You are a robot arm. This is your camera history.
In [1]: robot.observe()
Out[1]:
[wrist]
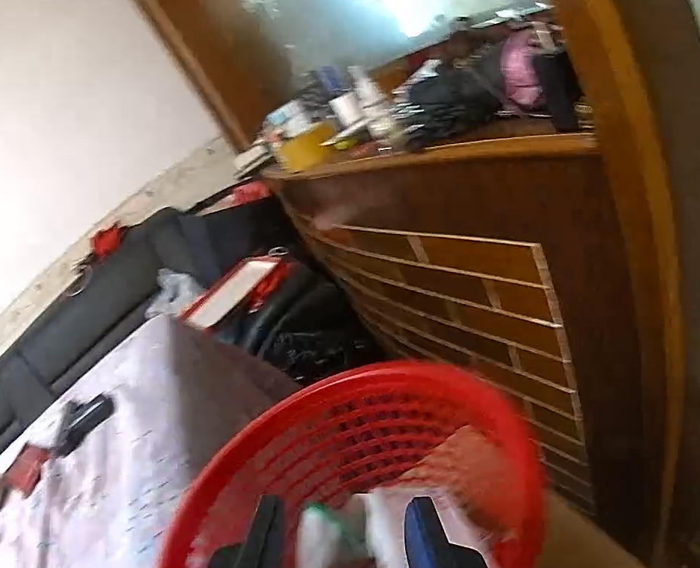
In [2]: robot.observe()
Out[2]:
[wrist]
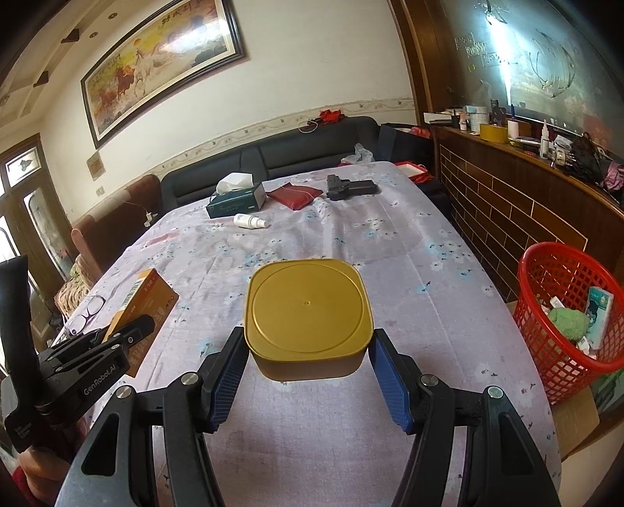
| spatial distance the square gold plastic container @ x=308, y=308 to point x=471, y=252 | 28.6cm |
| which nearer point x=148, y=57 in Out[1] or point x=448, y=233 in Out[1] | Point x=448, y=233 in Out[1] |
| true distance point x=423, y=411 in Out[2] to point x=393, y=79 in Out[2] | 197.4cm |
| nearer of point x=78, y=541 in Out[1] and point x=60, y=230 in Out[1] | Point x=78, y=541 in Out[1] |
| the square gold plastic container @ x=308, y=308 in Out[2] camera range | 11.9cm |
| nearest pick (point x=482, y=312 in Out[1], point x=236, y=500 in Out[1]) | Point x=236, y=500 in Out[1] |
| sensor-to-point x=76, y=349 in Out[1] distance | 147.3cm |
